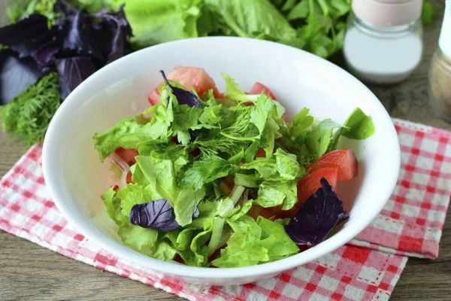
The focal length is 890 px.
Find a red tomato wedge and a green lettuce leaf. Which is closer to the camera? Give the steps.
Red tomato wedge: at (189, 81), depth ≈ 60.3 cm
Green lettuce leaf: at (255, 243), depth ≈ 50.6 cm
Depths: 50.6 < 60.3
Answer: green lettuce leaf
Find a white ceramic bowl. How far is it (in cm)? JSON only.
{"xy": [244, 67], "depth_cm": 63.1}
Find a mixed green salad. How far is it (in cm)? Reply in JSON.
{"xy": [226, 173], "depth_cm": 52.9}
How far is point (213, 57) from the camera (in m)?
0.629
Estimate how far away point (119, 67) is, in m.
0.613
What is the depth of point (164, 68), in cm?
62.6
